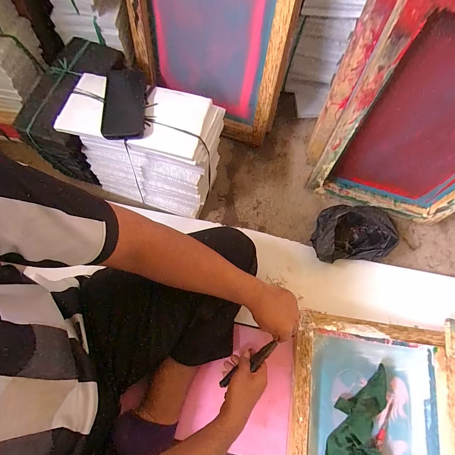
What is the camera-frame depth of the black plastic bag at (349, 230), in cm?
66.4
